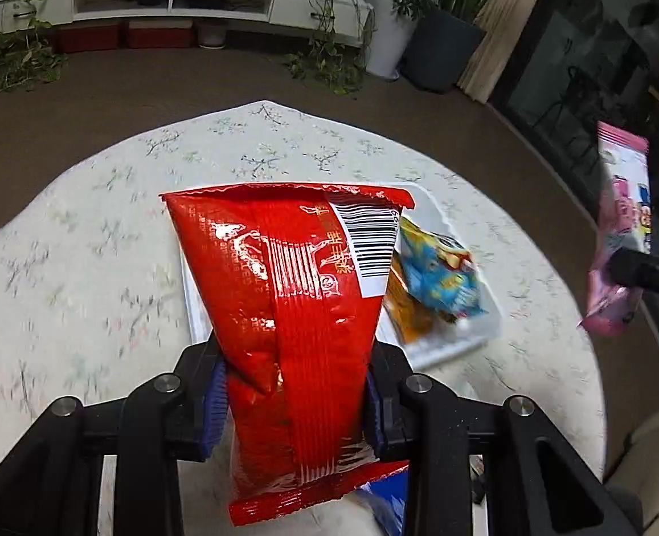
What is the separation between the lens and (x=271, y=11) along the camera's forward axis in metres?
1.322

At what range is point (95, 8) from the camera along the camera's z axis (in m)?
1.032

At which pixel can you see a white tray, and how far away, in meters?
(473, 335), 0.303 meters

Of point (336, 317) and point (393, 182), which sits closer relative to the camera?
point (336, 317)

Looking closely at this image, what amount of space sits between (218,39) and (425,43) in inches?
46.13

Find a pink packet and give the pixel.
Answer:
[624, 215]

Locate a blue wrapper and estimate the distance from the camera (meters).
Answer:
(385, 506), 0.205 meters

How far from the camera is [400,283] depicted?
0.298 meters

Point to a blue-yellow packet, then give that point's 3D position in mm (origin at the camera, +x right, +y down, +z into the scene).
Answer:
(439, 277), at (90, 9, 280)

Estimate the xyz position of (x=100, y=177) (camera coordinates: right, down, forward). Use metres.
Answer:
(-0.229, -0.087, 0.291)

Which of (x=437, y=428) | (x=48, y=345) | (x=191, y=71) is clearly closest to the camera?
(x=437, y=428)

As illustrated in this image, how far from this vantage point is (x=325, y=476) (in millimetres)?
103

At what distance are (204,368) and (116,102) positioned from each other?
1390 millimetres

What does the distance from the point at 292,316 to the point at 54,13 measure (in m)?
1.807

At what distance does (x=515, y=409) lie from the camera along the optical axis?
2.86 inches

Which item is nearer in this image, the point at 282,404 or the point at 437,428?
the point at 437,428

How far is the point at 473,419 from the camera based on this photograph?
0.077 meters

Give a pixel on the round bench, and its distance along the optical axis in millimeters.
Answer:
(74, 272), 230 millimeters

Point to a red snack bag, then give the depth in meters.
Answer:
[291,317], 0.089 meters

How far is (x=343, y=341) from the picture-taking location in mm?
92

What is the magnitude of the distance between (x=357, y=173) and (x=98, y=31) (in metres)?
1.669

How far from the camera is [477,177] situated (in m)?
1.535

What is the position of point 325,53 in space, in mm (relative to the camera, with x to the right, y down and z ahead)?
(3, -1098, 1585)
